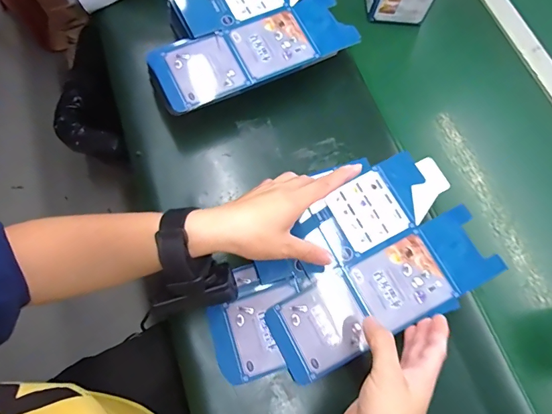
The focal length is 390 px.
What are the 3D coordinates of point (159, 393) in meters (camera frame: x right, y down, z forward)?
(-0.165, 0.264, 0.554)

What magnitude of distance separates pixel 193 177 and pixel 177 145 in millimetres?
49

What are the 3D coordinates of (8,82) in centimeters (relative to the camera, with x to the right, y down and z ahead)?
(-90.8, -42.4, 132.8)

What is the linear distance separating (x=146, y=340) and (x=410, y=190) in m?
0.417

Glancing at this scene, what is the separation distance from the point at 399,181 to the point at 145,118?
310 millimetres

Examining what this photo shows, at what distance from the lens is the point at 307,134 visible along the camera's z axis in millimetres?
490

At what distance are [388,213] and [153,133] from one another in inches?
11.51

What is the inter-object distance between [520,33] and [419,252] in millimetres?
409

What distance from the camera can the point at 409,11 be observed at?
21.60 inches

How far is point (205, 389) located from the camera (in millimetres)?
392

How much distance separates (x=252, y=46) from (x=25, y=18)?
1290mm

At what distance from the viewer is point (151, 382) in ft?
1.820

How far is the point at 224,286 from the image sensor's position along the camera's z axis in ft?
1.120

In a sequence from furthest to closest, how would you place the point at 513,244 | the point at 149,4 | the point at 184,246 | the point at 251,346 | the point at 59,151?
the point at 59,151
the point at 149,4
the point at 513,244
the point at 251,346
the point at 184,246

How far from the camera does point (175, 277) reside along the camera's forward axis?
1.090ft

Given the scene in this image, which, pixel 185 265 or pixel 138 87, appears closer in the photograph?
pixel 185 265

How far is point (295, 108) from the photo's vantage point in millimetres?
505

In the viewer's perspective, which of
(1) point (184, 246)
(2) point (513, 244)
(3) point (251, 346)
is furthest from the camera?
(2) point (513, 244)

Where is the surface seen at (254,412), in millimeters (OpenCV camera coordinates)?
(-20, 198, 377)

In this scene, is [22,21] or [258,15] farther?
[22,21]

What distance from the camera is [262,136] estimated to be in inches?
19.18

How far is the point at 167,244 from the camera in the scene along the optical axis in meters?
0.319
